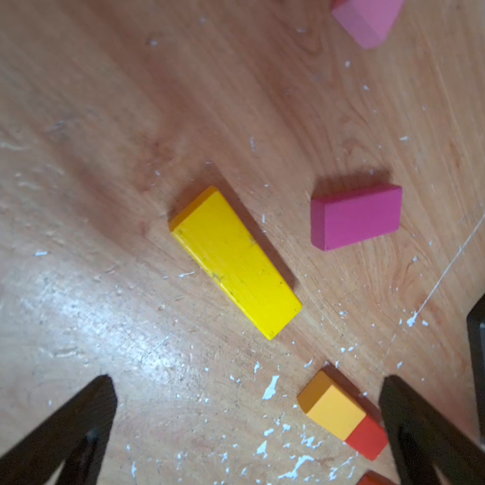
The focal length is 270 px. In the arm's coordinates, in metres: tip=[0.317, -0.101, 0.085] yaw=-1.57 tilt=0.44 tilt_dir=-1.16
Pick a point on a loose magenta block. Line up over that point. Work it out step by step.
Loose magenta block: pixel (354, 216)
Where the gripper would land: (197, 294)
Gap right in the image ≈ 0.094 m
Gap up in the image ≈ 0.037 m
Image right, in the arm's axes = (cos(yaw), sin(yaw)) = (cos(-1.57), sin(-1.57)) = (0.001, -1.000)
Image up, in the arm's axes = (-sin(yaw), cos(yaw)) = (1.000, 0.001)
Move = gap right * image right + gap up * image up = 0.094 * (0.001, -1.000) + 0.037 * (1.000, 0.001) = (0.037, -0.094) m
Target = tip + move = (0.317, -0.101) + (0.037, -0.094) = (0.354, -0.195) m
Length of the move = sqrt(0.037^2 + (-0.094)^2) = 0.101 m
Already lined up (within 0.02 m)? 0.101 >= 0.02, so no
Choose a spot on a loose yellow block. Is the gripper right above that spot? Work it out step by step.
Loose yellow block: pixel (236, 262)
Where the gripper would land: (197, 294)
Gap right in the image ≈ 0.018 m
Gap up in the image ≈ 0.020 m
Image right, in the arm's axes = (cos(yaw), sin(yaw)) = (cos(-1.57), sin(-1.57)) = (0.001, -1.000)
Image up, in the arm's axes = (-sin(yaw), cos(yaw)) = (1.000, 0.001)
Move = gap right * image right + gap up * image up = 0.018 * (0.001, -1.000) + 0.020 * (1.000, 0.001) = (0.020, -0.018) m
Target = tip + move = (0.317, -0.101) + (0.020, -0.018) = (0.337, -0.119) m
Length of the move = sqrt(0.020^2 + (-0.018)^2) = 0.027 m
Lined up (within 0.02 m)? 0.027 >= 0.02, so no
